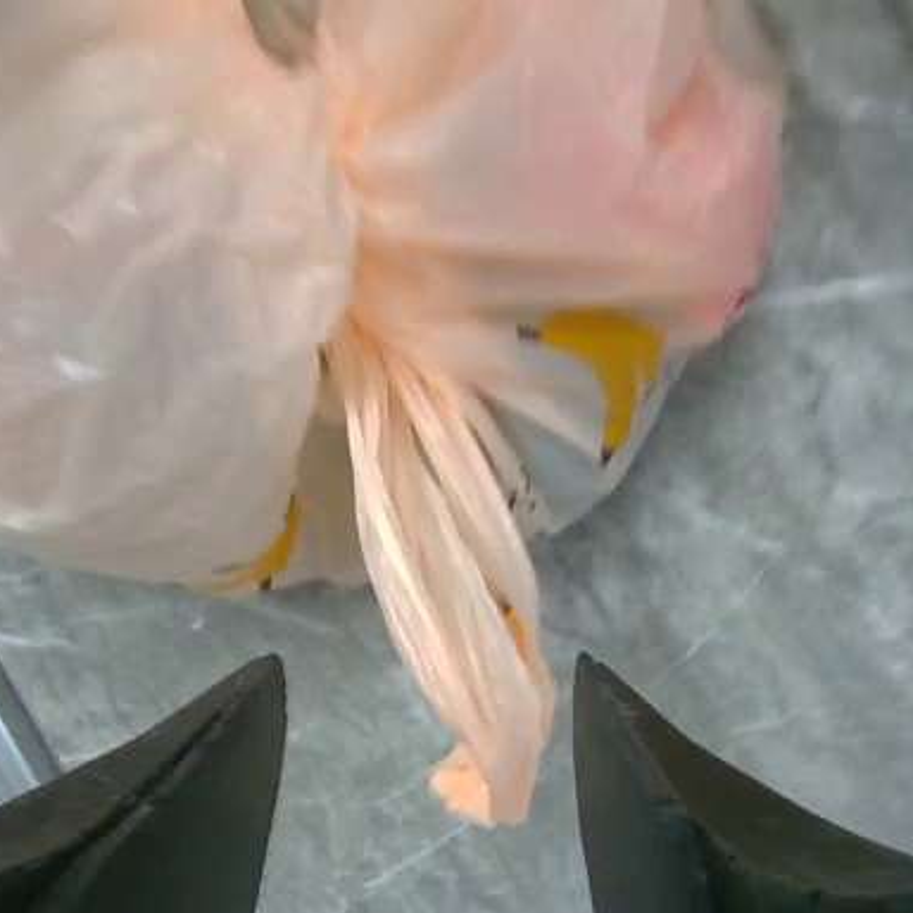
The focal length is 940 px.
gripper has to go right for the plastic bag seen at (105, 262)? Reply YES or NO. NO
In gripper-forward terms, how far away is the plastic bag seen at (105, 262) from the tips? ~3.3 in
